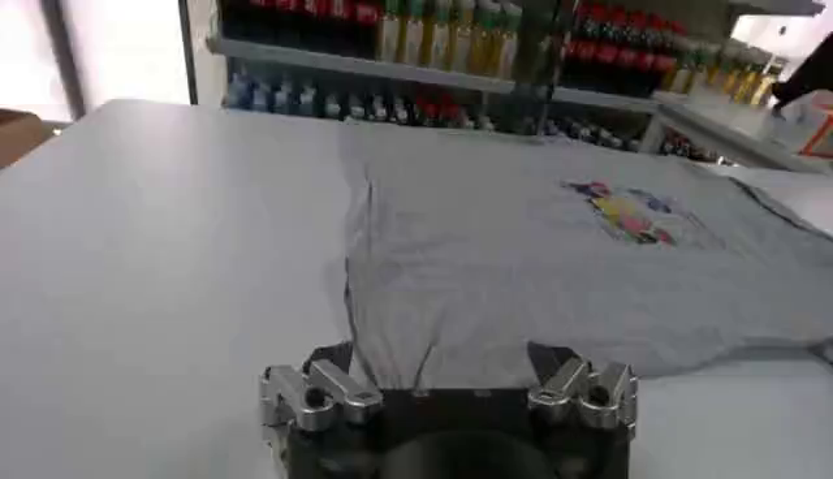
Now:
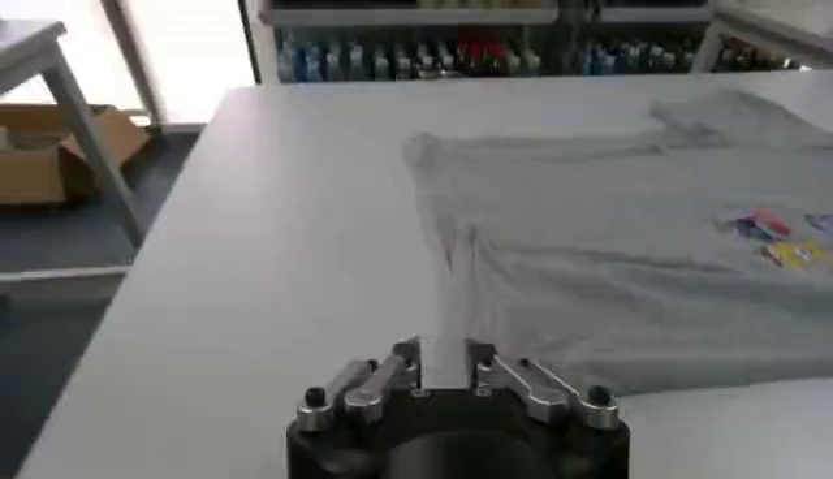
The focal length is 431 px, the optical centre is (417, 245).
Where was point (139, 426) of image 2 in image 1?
out of view
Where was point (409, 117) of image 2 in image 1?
[323, 156]
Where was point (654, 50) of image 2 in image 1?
[602, 133]
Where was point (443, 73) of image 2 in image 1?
[393, 123]
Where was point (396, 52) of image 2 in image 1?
[350, 100]
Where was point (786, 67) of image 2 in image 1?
[720, 163]
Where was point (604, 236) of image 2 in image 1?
[526, 323]
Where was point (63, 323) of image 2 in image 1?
out of view
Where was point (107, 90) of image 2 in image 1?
[32, 98]
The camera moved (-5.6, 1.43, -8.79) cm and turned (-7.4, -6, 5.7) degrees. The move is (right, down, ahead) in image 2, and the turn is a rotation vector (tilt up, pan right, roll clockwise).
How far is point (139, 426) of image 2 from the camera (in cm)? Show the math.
Match in image 1: out of view, so can't triangulate
Depth by eye ≈ 24.2 cm
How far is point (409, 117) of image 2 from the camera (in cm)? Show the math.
Match in image 1: (323, 156)
Lens distortion: small
Corrected for the turn = (323, 156) rotated by (7.4, 6, -5.7) degrees = (356, 106)
Parallax in x = 356 − 409 = -53 px
Pixels from centre = 356 − 417 = -61 px
Depth = (focal length × move right − pixels from centre × move ahead) ÷ parallax = (431 × (-5.6) − (-61) × (-8.79)) ÷ (-53) = (-2413.6 − 536.19) ÷ (-53) = -2949.79 ÷ (-53) = 55.7 cm
